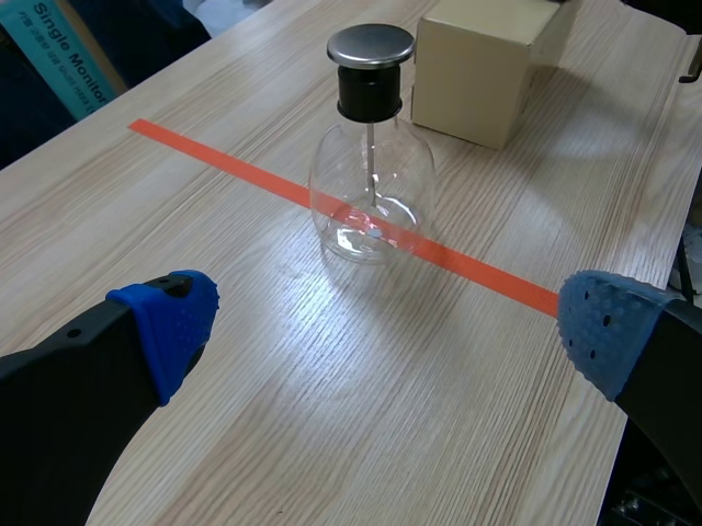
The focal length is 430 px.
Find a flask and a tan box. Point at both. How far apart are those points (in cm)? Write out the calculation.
Flask: at (371, 175), depth: about 27.9 cm
Tan box: at (488, 54), depth: about 34.7 cm
Gap in the image plane: about 15.1 cm
Depth gap = 34.7 - 27.9 = 6.8 cm
Straight-line distance = sqrt(gap in the image plane^2 + depth gap^2) = sqrt(15.1^2 + 6.8^2) = 16.6 cm
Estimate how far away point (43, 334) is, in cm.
31.9
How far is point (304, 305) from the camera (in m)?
0.318
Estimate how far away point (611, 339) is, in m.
0.091
